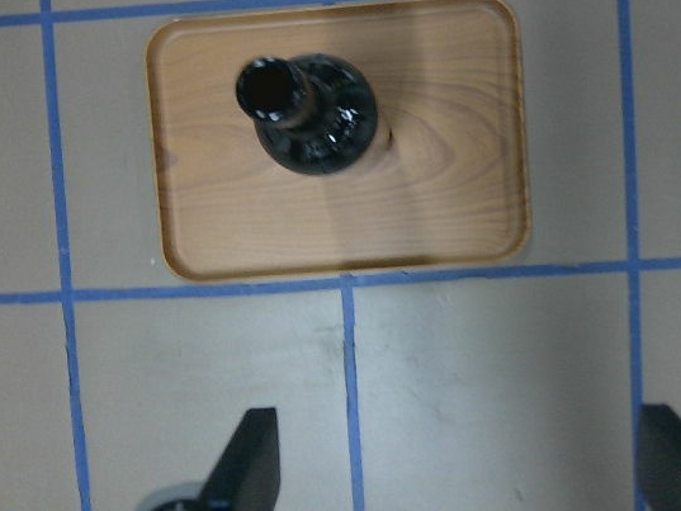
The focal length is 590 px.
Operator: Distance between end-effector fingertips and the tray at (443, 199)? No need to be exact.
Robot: 34 cm
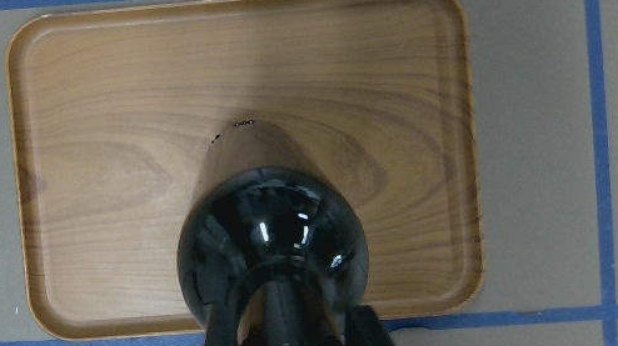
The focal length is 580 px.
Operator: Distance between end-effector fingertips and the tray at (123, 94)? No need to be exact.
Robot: 27 cm
